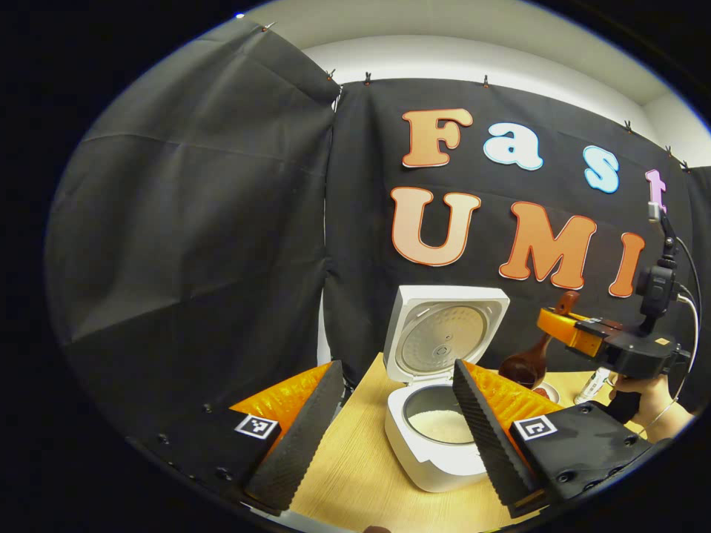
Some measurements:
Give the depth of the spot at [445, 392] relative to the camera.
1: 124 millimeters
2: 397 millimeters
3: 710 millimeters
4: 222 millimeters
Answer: 2
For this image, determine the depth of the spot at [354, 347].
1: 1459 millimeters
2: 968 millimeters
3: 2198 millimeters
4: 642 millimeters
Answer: 2
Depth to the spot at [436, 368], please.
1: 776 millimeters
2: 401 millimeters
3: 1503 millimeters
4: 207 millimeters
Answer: 2
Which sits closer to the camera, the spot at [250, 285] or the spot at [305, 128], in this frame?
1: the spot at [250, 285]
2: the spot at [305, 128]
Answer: 1
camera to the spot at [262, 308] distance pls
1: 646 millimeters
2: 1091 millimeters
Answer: 1
